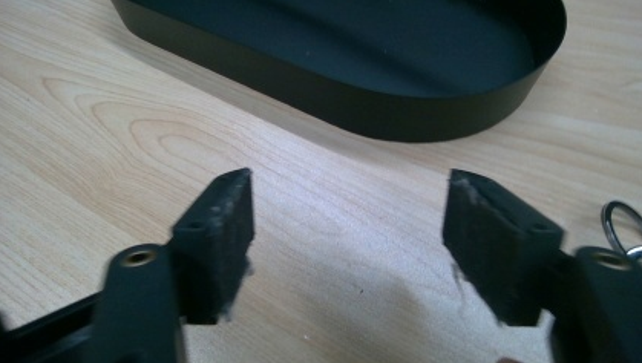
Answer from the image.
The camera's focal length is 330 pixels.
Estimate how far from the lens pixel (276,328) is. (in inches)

4.6

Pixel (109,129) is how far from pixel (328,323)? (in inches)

5.9

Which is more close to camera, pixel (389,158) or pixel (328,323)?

pixel (328,323)

